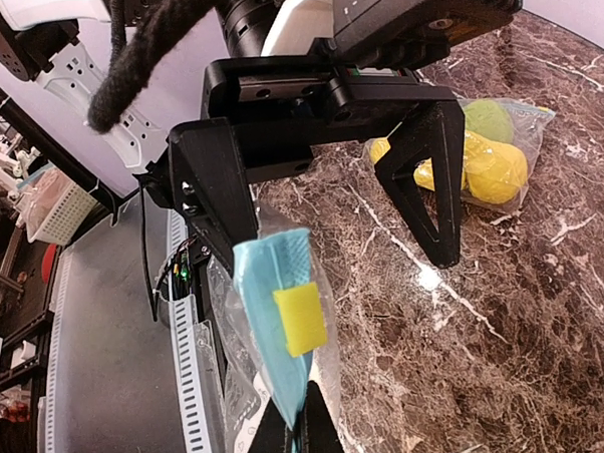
Work out how far point (548, 119) is from the camera's viewpoint.
From where the picture was taken, point (548, 119) is about 33.5 cm away.
How far from the camera would you say point (212, 87) is?
Looking through the camera, point (212, 87) is about 11.6 cm away.
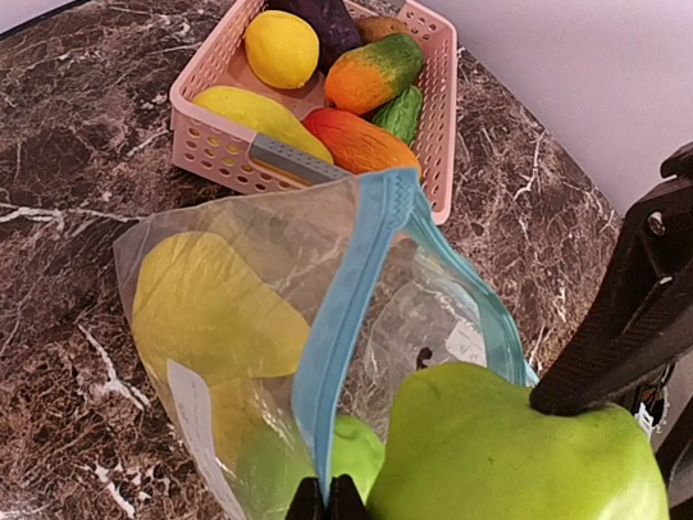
Work out how far point (336, 117) is from the camera's viewpoint.
From where the picture was taken, point (336, 117) is about 34.9 cm away.
How far from the camera would you say point (647, 384) is?
Looking through the camera, point (647, 384) is about 47.8 cm away.
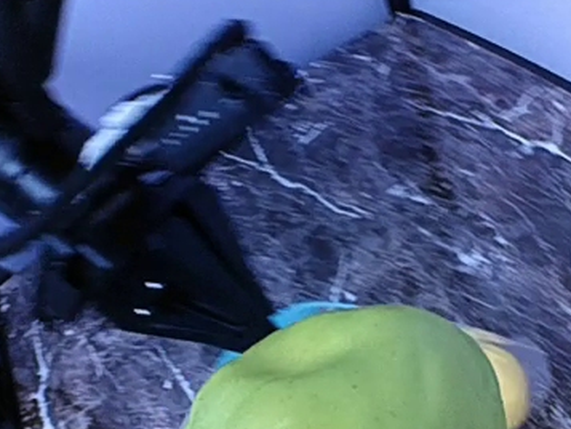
Work out how far point (299, 4) is from the camera's viewpoint.
From where the picture was taken, point (299, 4) is about 74.5 cm away.
How far from the camera would you say point (483, 396) is?
Looking through the camera, point (483, 396) is about 9.4 cm away.
